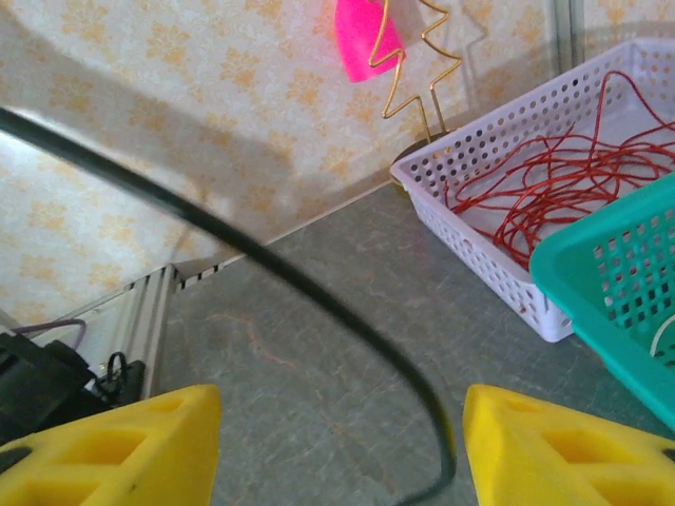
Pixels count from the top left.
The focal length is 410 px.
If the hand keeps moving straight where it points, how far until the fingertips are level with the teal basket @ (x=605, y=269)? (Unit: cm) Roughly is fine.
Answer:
17 cm ahead.
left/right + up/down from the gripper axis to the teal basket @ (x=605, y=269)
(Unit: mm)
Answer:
Go 176 mm to the right and 59 mm down.
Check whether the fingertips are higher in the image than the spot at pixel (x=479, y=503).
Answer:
Yes.
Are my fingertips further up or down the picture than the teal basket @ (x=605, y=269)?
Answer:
In the picture, the fingertips appear further down.
